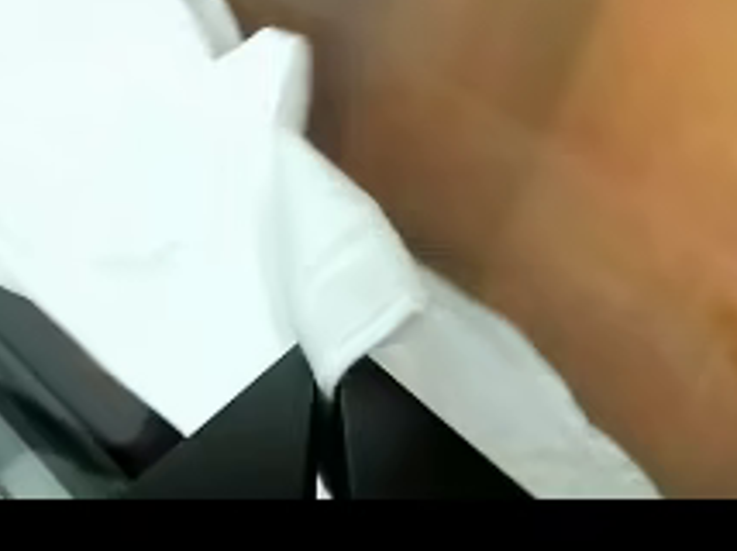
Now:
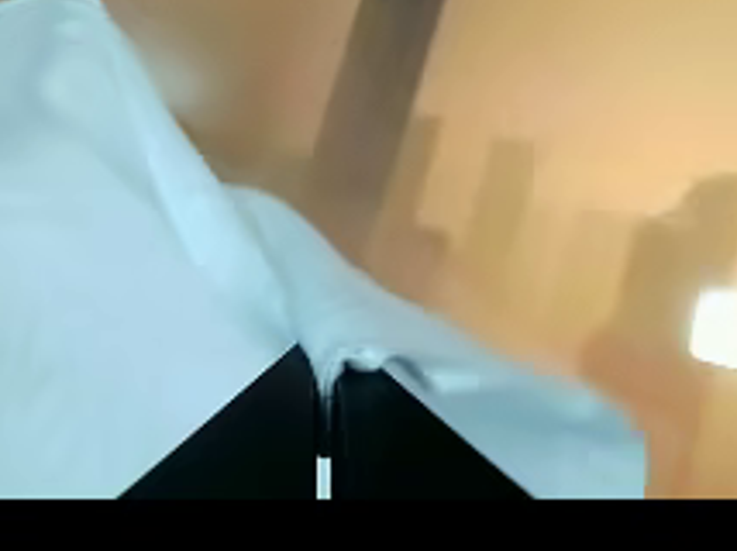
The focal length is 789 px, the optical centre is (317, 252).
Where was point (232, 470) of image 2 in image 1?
on the gripper
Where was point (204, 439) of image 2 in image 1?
on the gripper
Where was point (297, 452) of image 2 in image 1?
on the gripper
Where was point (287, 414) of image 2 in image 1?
on the gripper
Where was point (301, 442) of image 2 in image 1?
on the gripper
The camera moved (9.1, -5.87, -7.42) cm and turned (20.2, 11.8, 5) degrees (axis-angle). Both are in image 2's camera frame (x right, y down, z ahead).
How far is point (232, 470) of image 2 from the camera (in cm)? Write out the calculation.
Same point in image 1: it moves with the camera, so can't triangulate
Estimated depth ≈ 12.8 cm
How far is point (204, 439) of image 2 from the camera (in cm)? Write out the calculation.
Same point in image 1: it moves with the camera, so can't triangulate
Estimated depth ≈ 13.7 cm
